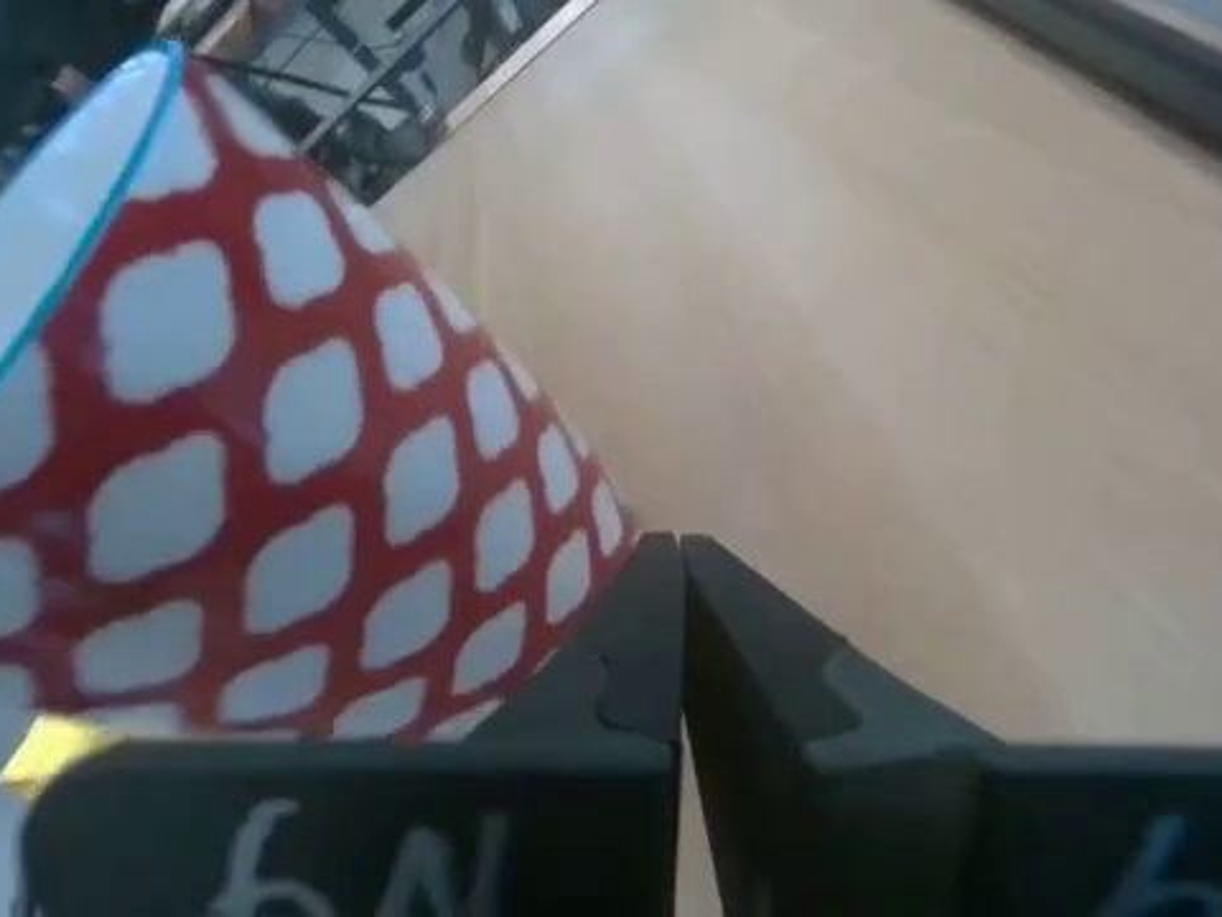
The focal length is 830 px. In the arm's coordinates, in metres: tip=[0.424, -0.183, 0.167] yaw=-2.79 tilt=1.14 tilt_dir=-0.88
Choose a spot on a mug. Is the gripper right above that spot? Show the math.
Mug: pixel (199, 497)
Going straight down, the gripper lands at: (769, 668)
Offset right in the image ≈ -0.020 m
Offset up in the image ≈ -0.008 m (as if seen from straight overhead; perspective puts the point's pixel above the landing spot)
Image right, in the arm's axes = (cos(yaw), sin(yaw)) = (cos(-2.79), sin(-2.79)) = (-0.939, -0.344)
Image up, in the arm's axes = (-sin(yaw), cos(yaw)) = (0.344, -0.939)
Move = offset right · image right + offset up · image up = -0.020 · (-0.939, -0.344) + (-0.008) · (0.344, -0.939) = (0.016, 0.014) m
Goal = tip + move = (0.424, -0.183) + (0.016, 0.014) = (0.440, -0.169) m
Distance to move = √(0.016² + 0.014²) = 0.021 m
Lined up (within 0.02 m)? 0.021 ≥ 0.02, so no
